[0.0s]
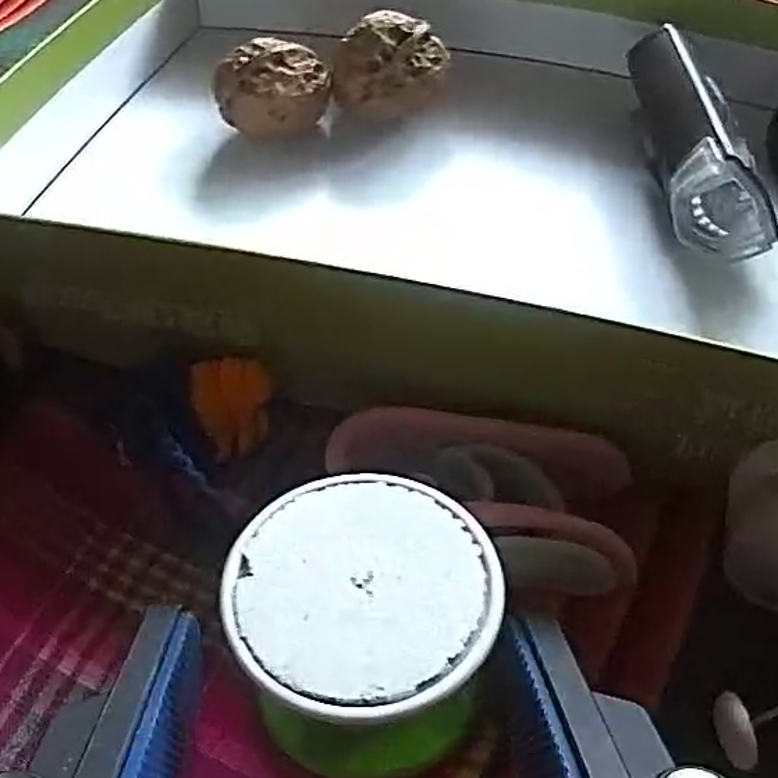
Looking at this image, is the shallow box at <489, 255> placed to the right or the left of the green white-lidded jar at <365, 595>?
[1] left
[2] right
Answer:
[2] right
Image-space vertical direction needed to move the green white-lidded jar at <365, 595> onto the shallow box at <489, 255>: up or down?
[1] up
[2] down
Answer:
[1] up
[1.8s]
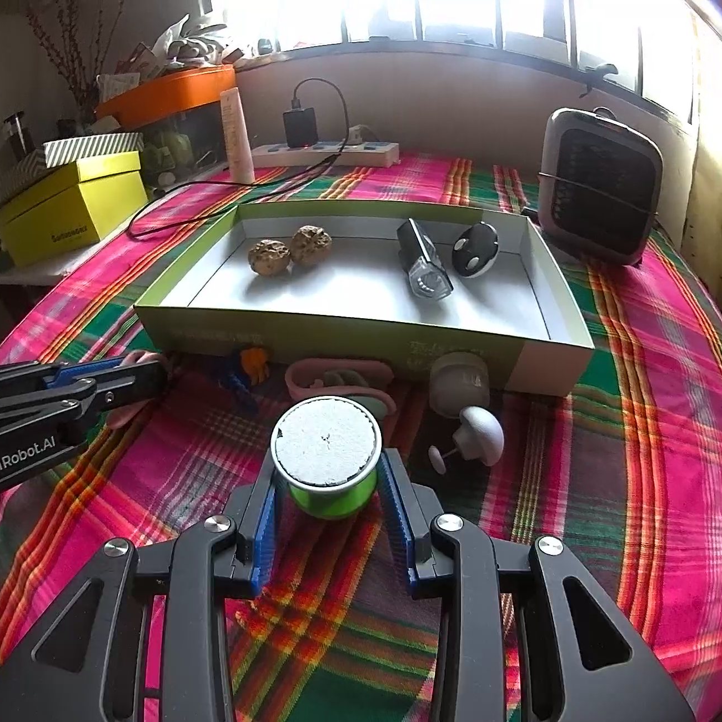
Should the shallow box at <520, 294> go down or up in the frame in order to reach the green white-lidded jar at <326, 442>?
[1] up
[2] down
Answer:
[2] down
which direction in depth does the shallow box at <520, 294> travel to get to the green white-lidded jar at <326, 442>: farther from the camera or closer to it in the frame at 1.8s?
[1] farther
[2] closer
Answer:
[2] closer
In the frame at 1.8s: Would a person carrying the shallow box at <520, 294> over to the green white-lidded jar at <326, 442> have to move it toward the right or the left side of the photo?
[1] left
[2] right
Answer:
[1] left
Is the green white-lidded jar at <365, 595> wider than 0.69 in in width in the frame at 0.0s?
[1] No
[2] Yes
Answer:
[2] Yes
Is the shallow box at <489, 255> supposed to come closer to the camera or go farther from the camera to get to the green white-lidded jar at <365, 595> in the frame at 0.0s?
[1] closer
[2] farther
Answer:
[1] closer
